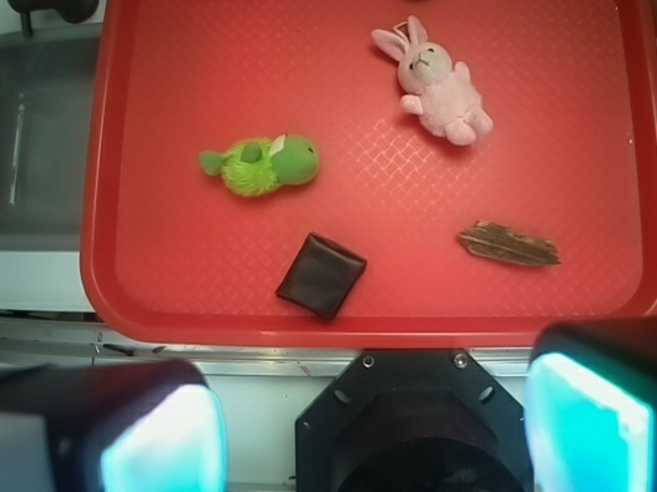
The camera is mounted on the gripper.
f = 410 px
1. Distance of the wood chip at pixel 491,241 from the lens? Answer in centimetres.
27.5 centimetres
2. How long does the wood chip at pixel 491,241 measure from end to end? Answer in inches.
2.6 inches
